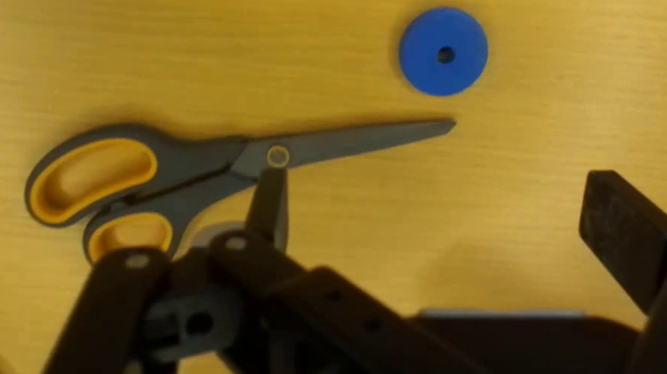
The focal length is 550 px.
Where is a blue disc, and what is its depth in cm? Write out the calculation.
Position in the image: (442, 52)
Edge pixels: (399, 51), (488, 51)
Span in pixels = 488 - 399 = 89 px
True span ≈ 3.8 cm
Distance = focal length × true span / span in pixels = 550 × 3.8 / 89 = 23.5 cm
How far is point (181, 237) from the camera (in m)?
0.27
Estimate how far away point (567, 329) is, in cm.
9.3
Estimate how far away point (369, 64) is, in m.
0.24
